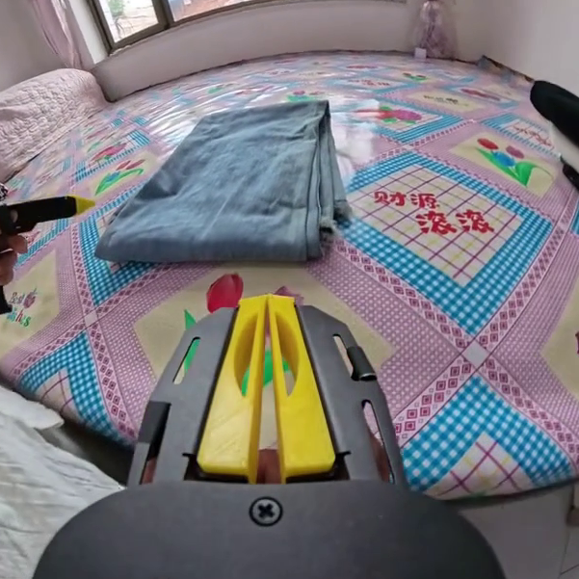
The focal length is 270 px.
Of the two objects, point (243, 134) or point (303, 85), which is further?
point (303, 85)

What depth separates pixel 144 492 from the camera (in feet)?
0.139

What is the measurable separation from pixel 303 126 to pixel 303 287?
270mm

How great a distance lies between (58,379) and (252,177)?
0.329m

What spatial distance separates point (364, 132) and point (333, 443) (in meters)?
0.529

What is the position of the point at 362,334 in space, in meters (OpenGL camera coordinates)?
(0.061, -0.037, -0.221)

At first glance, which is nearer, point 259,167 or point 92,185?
point 259,167

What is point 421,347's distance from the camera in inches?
8.22

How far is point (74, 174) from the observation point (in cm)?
60.0

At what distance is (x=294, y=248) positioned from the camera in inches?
9.94

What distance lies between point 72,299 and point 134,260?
0.341 ft

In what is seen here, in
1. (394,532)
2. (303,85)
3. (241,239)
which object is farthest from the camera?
(303,85)

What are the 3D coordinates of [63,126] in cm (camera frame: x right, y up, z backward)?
(-140.8, 107.2, -118.3)

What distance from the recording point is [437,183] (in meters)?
0.335

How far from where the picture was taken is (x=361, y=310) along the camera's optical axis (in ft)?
0.767

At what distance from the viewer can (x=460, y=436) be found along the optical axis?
0.529 feet

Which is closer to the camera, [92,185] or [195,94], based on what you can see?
[92,185]

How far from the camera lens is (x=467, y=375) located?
0.191 meters

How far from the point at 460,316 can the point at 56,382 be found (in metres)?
0.418

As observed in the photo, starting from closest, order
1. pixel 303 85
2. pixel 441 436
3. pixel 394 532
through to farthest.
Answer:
pixel 394 532 < pixel 441 436 < pixel 303 85

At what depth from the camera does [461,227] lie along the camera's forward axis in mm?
278

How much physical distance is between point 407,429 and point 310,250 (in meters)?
0.174

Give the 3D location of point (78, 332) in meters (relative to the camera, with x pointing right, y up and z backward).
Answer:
(-0.249, -0.048, -0.260)
